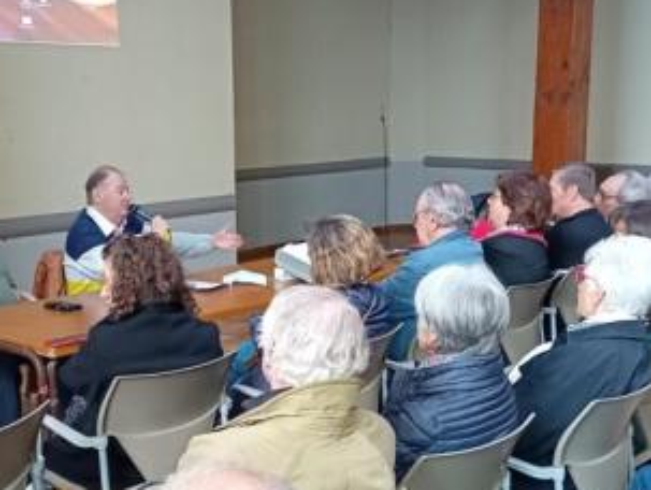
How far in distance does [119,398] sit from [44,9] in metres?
3.23

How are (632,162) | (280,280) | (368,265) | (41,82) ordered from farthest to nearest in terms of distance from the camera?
1. (632,162)
2. (41,82)
3. (280,280)
4. (368,265)

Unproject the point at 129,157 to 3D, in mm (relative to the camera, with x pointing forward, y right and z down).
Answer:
(5646, -1112, -492)

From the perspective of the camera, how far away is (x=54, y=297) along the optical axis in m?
3.80

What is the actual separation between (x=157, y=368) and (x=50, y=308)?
0.92m

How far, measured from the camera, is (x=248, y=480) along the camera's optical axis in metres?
1.01

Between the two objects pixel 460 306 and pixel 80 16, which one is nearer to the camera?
pixel 460 306

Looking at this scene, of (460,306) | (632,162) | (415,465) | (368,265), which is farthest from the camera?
(632,162)

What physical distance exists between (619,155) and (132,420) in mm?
6374

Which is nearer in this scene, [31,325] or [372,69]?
[31,325]

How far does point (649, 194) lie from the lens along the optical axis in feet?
14.6

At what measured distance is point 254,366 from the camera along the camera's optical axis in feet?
10.1

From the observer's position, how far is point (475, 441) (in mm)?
2186

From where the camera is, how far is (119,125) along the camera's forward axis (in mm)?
5577

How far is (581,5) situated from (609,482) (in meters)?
3.87

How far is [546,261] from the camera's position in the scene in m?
4.06

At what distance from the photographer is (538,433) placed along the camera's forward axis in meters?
2.45

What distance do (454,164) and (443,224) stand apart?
5.64 metres

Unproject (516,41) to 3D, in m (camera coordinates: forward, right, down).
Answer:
(8.62, 1.64, -1.74)

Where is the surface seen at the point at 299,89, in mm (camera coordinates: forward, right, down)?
(8280, -215, -1286)

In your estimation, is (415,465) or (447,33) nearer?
(415,465)

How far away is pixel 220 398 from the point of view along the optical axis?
9.22ft

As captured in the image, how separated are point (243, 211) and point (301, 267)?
4205mm
